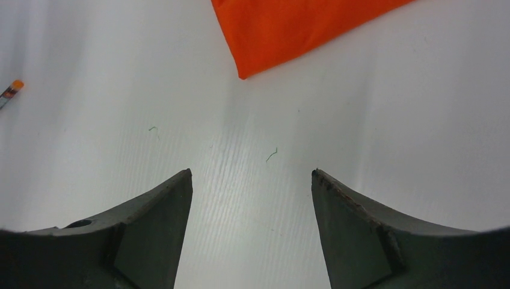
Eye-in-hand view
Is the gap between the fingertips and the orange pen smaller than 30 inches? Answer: yes
